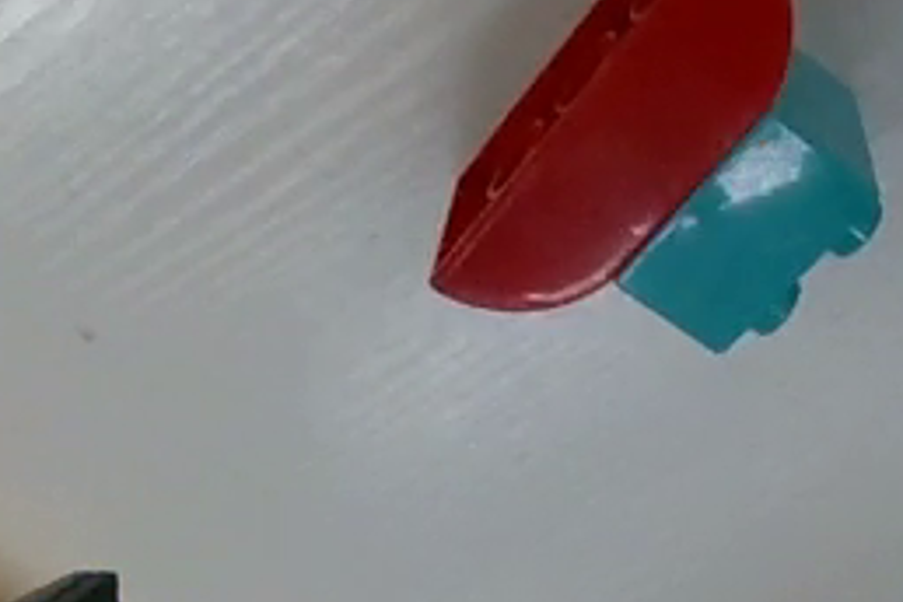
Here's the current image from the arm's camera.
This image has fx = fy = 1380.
Input: To crop the red curved lego located at (670, 64) out of the photo while keeping the small teal brick located at (789, 201), which edge should you trim from: bottom or top?
Output: Top.
Input: Does a band rising from the image's bottom edge touch the small teal brick located at (789, 201) before it touches the red curved lego located at (670, 64)?
Output: Yes.
Input: To tow the red curved lego located at (670, 64) closer to the centre of the photo, which side of it should the rope be tied to, right or left?
Output: Left.
